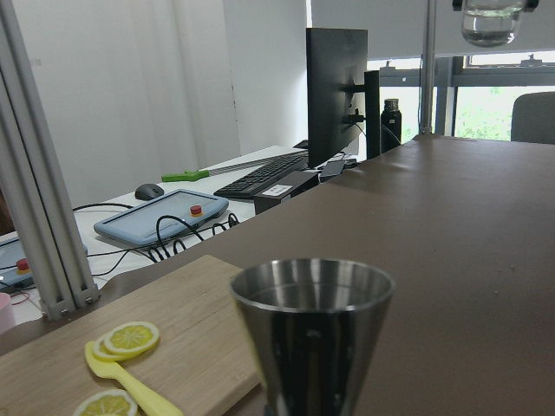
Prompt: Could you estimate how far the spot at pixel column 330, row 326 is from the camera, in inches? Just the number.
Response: 3.9

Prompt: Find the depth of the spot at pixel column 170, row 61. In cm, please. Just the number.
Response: 246.0

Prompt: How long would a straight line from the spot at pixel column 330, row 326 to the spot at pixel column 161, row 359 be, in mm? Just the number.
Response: 366

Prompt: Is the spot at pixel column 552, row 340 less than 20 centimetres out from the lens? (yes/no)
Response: no

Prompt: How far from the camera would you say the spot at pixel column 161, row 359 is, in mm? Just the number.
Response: 417

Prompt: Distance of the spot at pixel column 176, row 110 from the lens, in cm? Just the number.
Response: 255.2

